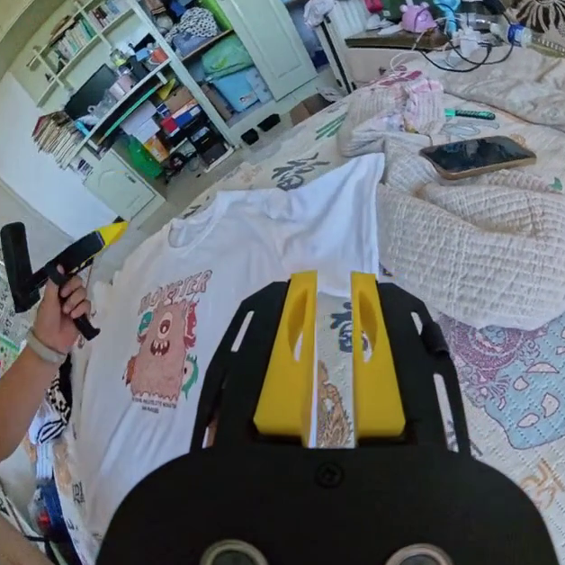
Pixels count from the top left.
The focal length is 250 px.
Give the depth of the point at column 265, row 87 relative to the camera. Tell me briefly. The point at column 265, row 87 lies at roughly 165.6 centimetres from the camera.
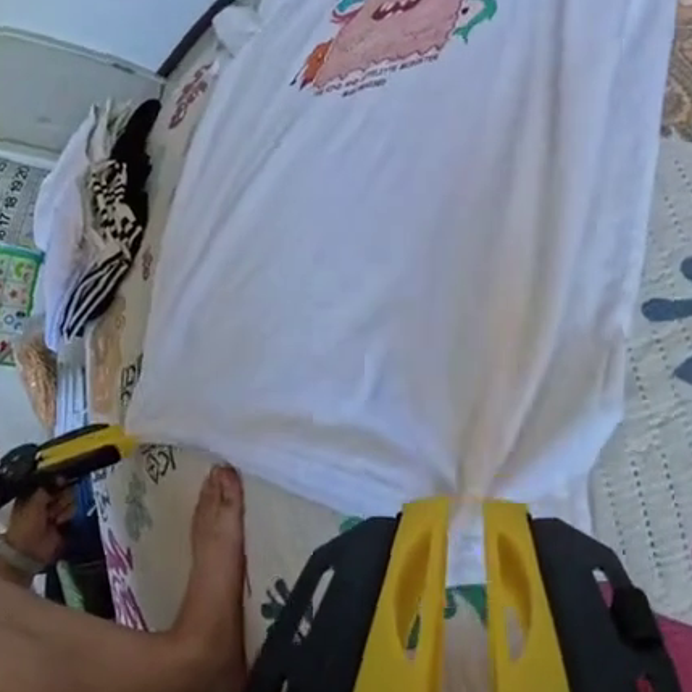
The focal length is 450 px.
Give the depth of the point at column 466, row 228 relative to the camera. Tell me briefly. The point at column 466, row 228 lies at roughly 25.4 centimetres from the camera.
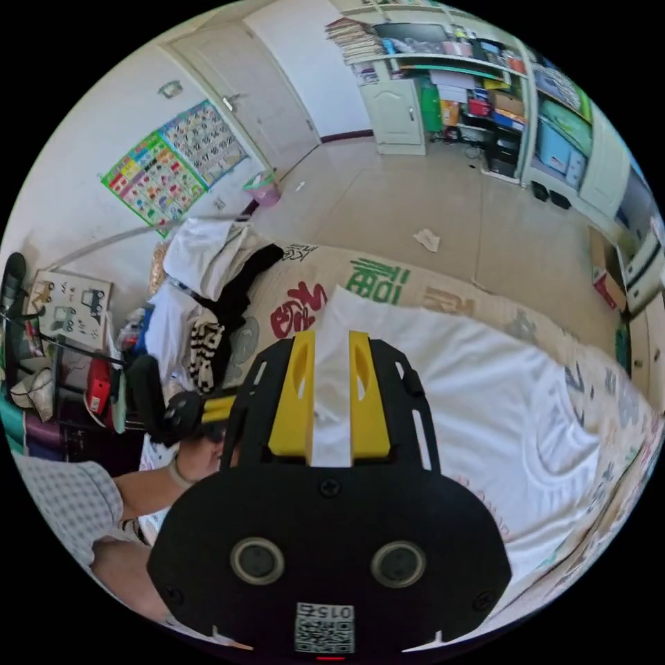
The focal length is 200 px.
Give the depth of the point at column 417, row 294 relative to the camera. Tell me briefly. The point at column 417, row 294 lies at roughly 27.1 centimetres from the camera.
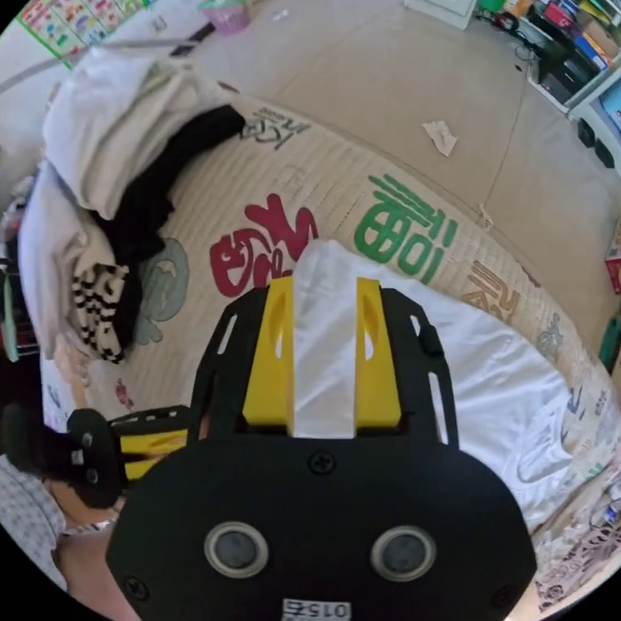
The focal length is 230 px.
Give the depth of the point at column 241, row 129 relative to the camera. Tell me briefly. The point at column 241, row 129 lies at roughly 19.5 centimetres from the camera.
